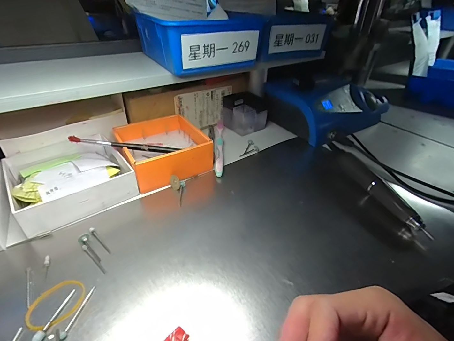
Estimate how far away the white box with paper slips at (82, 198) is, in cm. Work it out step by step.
Edge pixels: (10, 207), (133, 169)
Real size across the view: about 17.7 cm
Size in pixels = sqrt((133 - 10)^2 + (207 - 169)^2) = 129 px
Focal length: about 250 px
Distance = focal length * real size / size in pixels = 250 * 17.7 / 129 = 34.3 cm
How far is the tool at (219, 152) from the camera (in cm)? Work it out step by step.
Edge pixels: (219, 120), (218, 177)
Real size across the view: about 10.3 cm
Size in pixels = sqrt((219 - 218)^2 + (177 - 120)^2) = 57 px
Distance = focal length * real size / size in pixels = 250 * 10.3 / 57 = 45.2 cm
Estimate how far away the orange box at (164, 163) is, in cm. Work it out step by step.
Edge pixels: (127, 162), (207, 135)
Real size across the view: about 13.3 cm
Size in pixels = sqrt((207 - 127)^2 + (162 - 135)^2) = 84 px
Distance = focal length * real size / size in pixels = 250 * 13.3 / 84 = 39.6 cm
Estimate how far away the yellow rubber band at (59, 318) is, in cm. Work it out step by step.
Edge pixels: (25, 323), (85, 286)
Real size across the view: about 6.3 cm
Size in pixels = sqrt((85 - 25)^2 + (323 - 286)^2) = 70 px
Distance = focal length * real size / size in pixels = 250 * 6.3 / 70 = 22.5 cm
